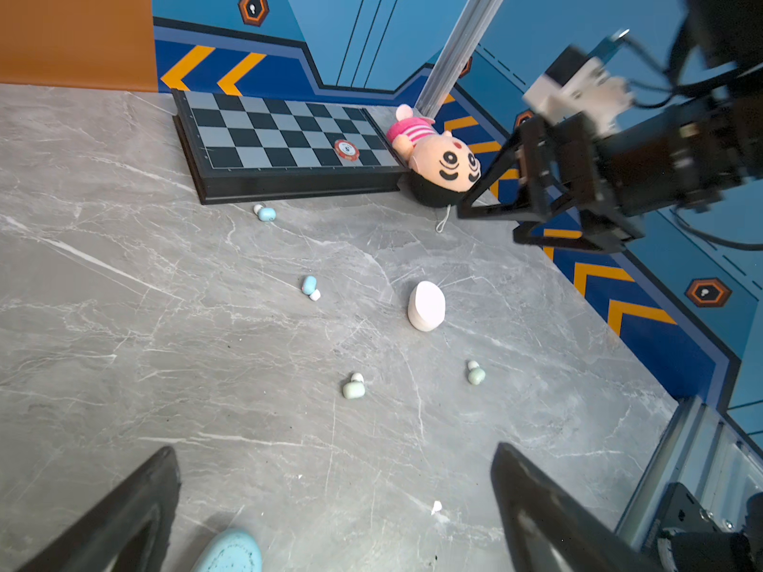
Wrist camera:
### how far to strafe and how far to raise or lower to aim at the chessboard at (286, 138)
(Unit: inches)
2.5 in to the left and 2.1 in up to line up with the chessboard at (286, 138).

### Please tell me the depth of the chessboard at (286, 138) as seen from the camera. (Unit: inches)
The depth is 17.4 in.

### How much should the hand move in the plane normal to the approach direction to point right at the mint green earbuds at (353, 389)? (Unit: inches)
To center the mint green earbuds at (353, 389) on the tool axis, the gripper moves 0.7 in to the right and 5.4 in down.

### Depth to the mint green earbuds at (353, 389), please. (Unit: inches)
It's roughly 12.0 in from the lens.

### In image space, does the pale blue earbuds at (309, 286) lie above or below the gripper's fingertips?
The pale blue earbuds at (309, 286) appears above the gripper's fingertips in the image.

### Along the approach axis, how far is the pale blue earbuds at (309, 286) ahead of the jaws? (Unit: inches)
Looks like 9.9 in.

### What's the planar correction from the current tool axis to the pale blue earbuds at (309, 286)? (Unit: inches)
To center the pale blue earbuds at (309, 286) on the tool axis, the gripper moves 1.0 in to the left and 3.0 in down.

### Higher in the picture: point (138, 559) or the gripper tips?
In the picture, the gripper tips appear higher than point (138, 559).

